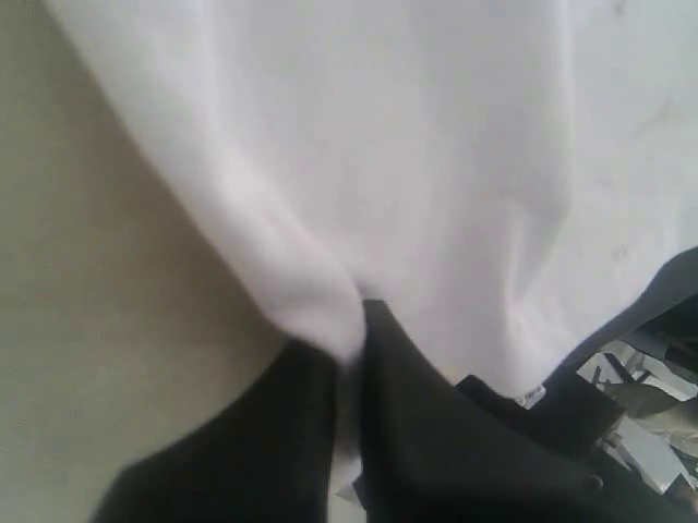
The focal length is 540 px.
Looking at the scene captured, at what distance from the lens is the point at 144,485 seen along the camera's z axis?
61 mm

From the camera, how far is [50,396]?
0.099m

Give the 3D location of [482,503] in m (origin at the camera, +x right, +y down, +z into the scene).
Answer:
(0.014, 0.028, 0.058)

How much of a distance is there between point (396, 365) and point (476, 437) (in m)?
0.023

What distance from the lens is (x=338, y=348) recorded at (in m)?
0.111

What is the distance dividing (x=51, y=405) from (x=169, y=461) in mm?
48

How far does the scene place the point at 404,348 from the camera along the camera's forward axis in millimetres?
101

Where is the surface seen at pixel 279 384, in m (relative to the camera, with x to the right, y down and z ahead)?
(-0.011, 0.025, 0.090)

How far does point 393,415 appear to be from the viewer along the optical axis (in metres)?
0.078

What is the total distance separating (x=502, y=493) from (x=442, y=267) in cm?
10.4

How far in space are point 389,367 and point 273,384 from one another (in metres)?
0.020

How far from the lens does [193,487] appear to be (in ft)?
0.198

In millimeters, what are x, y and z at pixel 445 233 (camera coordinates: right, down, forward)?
(29, -1, 158)

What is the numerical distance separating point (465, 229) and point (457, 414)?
0.293 feet

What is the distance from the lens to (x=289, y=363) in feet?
0.325

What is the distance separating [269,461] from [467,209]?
10.8 cm

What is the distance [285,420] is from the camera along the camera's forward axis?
7.8 cm

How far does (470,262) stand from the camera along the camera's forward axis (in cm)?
16.5
